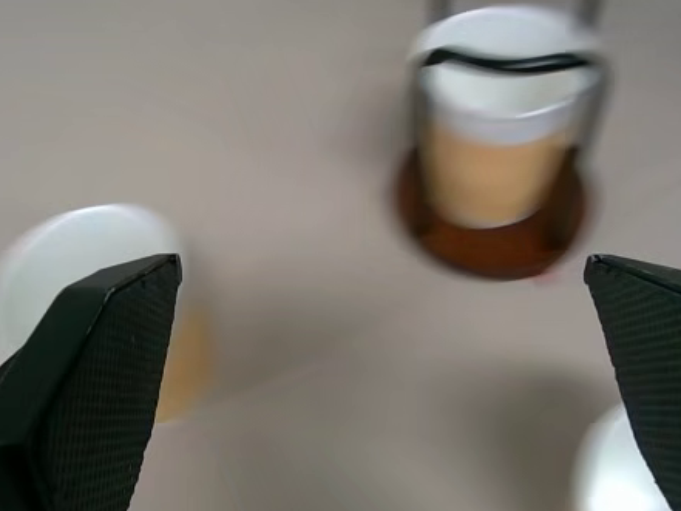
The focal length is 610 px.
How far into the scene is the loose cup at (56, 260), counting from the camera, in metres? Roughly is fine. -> 0.25 metres
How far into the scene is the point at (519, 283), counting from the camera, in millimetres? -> 302 millimetres
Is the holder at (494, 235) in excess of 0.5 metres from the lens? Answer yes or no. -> no
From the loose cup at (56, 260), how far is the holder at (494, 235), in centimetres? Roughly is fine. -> 20 centimetres
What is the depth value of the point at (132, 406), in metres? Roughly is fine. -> 0.08 metres
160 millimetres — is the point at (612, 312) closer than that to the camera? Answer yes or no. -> yes
